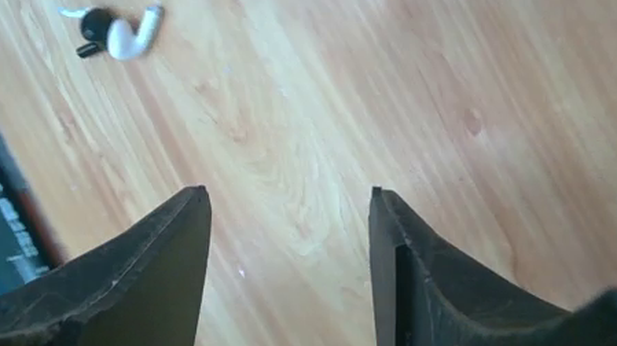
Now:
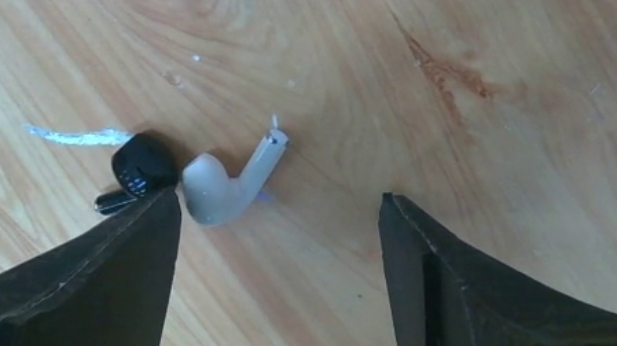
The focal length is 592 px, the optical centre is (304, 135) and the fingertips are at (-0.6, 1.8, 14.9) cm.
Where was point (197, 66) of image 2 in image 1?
out of view
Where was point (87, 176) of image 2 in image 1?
[77, 36]
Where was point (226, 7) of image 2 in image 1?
out of view
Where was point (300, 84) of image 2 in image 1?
out of view
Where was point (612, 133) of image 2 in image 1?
[309, 11]
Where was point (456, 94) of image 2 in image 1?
out of view
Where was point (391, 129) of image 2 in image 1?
[207, 7]
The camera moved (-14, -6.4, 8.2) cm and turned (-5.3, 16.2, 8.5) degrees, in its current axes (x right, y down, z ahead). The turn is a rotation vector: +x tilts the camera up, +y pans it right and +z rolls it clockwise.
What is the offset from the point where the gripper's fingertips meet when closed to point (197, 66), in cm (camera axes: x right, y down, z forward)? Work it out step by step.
Same point in image 1: out of view, so can't triangulate
Depth: about 14.6 cm
Right of the camera = (x - centre x) * depth / focal length = (197 - 304) * 14.6 / 592 = -2.6 cm
Down from the camera = (y - centre y) * depth / focal length = (66 - 135) * 14.6 / 592 = -1.7 cm
From the fingertips = (right, down, depth) - fingertips = (-2.6, -1.7, 14.6) - (-0.6, 1.8, 14.9) = (-2.0, -3.5, -0.3) cm
Would closing now pinch that exact spot? no
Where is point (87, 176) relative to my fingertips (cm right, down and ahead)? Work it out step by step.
Same point in image 1: (77, 36)
Lens distortion: small
Corrected for the turn = (77, 36) rotated by (5.3, -16.2, -8.5) degrees = (-172, 12)
Disparity in x = -172 - 87 = -259 px
Pixels from centre = -172 - 304 = -476 px
Depth = (focal length * move right - pixels from centre * move ahead) / disparity = (592 * (-14) - (-476) * 8.2) / (-259) = (-8288 - (-3903.2)) / (-259) = -4384.8 / (-259) = 16.9 cm
Right of the camera = (x - centre x) * depth / focal length = (87 - 304) * 16.9 / 592 = -6.2 cm
Down from the camera = (y - centre y) * depth / focal length = (176 - 135) * 16.9 / 592 = 1.2 cm
From the fingertips = (right, down, depth) - fingertips = (-6.2, 1.2, 16.9) - (-0.6, 1.8, 14.9) = (-5.6, -0.6, 2.0) cm
Would closing now pinch that exact spot? no
